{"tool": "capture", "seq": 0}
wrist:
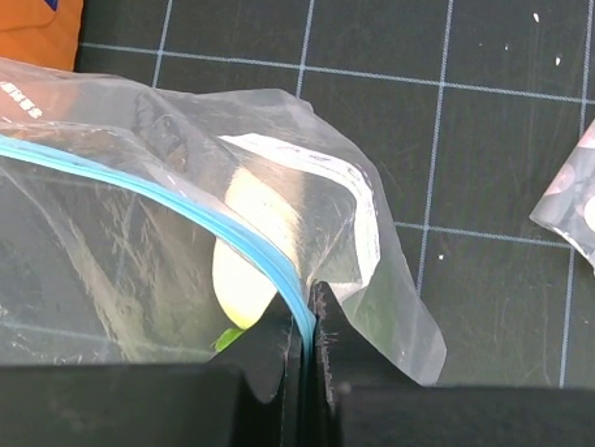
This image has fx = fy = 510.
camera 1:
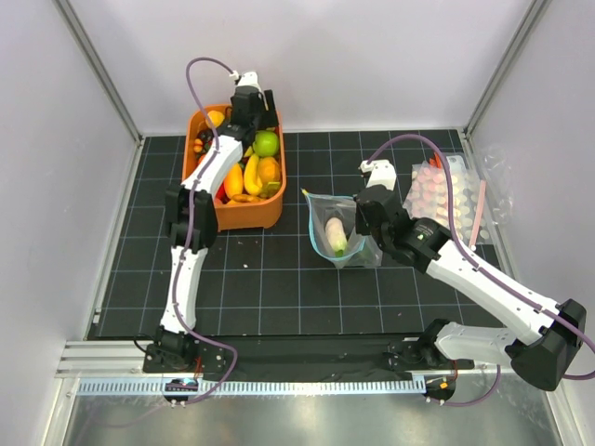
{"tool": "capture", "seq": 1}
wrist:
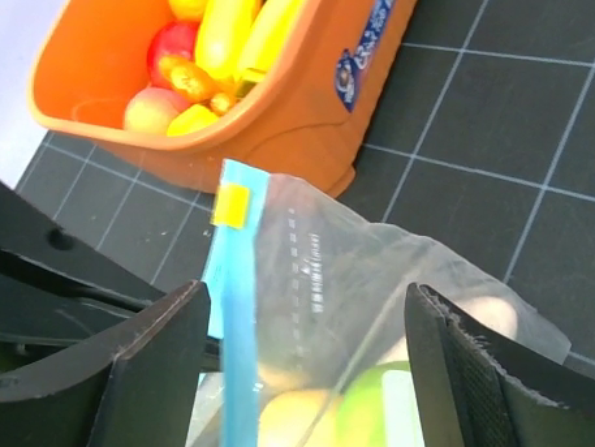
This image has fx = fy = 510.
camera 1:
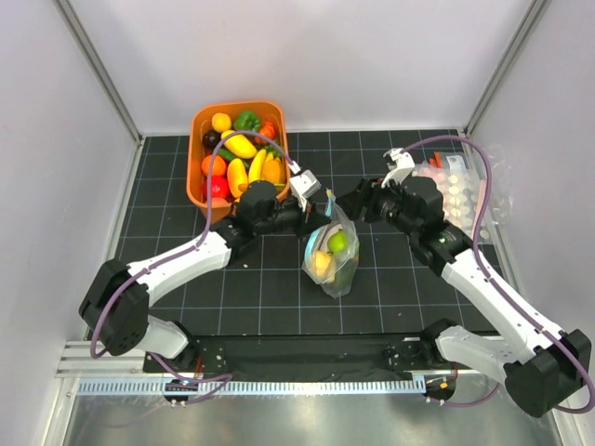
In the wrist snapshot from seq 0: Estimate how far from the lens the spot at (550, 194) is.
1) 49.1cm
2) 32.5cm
2
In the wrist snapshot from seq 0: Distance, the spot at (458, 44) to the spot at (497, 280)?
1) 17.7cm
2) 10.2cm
1
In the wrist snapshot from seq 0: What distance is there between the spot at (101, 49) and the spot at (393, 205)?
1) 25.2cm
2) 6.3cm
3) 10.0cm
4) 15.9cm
1
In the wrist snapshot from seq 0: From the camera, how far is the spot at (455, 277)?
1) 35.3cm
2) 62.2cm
1
